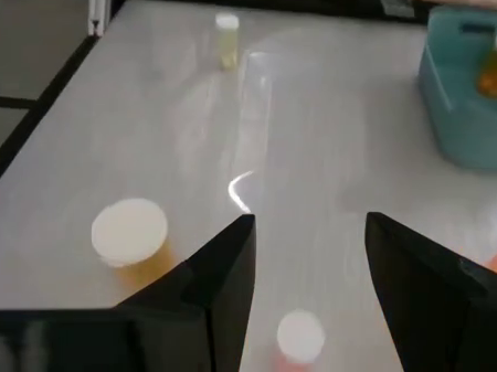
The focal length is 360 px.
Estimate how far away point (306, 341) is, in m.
0.192
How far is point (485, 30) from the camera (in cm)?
44.2
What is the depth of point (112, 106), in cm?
38.8
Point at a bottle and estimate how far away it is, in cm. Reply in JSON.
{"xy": [297, 337], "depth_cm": 19.4}
